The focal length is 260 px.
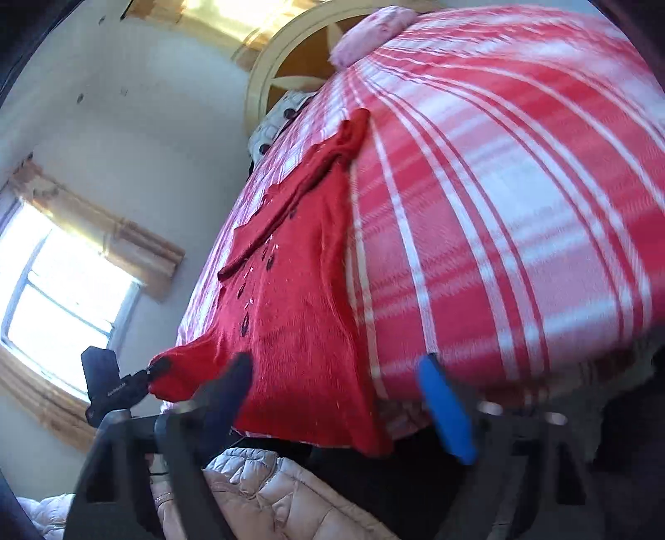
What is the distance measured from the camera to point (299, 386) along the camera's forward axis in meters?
0.190

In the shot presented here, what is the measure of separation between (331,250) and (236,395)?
0.468 ft

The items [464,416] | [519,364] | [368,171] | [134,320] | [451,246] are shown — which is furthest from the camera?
[134,320]

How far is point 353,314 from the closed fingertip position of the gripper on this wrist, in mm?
51

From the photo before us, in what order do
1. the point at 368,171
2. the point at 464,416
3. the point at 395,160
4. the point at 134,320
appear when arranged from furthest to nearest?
the point at 134,320
the point at 368,171
the point at 395,160
the point at 464,416

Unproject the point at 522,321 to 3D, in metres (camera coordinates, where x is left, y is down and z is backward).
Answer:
(-0.088, 0.017, -0.095)

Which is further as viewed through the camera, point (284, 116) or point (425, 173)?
point (284, 116)

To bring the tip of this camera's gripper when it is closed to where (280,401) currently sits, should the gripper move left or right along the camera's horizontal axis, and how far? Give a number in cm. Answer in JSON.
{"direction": "left", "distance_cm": 4.8}

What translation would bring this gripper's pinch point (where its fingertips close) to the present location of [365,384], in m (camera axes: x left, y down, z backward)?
(-0.018, 0.026, -0.020)

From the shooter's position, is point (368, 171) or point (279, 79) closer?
point (368, 171)

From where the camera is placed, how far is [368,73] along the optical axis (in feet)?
1.951

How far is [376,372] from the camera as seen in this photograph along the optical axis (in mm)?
152

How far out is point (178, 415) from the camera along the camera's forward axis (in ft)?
0.207

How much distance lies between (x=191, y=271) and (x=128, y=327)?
2.104 ft

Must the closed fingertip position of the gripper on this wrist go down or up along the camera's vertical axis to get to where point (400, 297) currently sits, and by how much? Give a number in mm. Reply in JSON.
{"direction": "up", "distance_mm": 29}

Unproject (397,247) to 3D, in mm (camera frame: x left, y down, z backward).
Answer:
(-44, -26, -171)

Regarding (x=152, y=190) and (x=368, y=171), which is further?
(x=152, y=190)

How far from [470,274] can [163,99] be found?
2.652 meters

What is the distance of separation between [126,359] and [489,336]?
71.77 inches

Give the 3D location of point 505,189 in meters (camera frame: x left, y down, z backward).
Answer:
(-0.101, -0.056, -0.117)

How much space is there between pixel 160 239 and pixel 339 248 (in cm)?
182.6

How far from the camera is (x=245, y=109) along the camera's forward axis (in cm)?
161.9

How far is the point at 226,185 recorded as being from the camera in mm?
2183

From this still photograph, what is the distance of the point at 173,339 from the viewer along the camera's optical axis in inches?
57.11

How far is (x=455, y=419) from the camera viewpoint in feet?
0.233

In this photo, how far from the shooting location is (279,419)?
20.3 cm

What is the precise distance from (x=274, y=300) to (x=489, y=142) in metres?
0.246
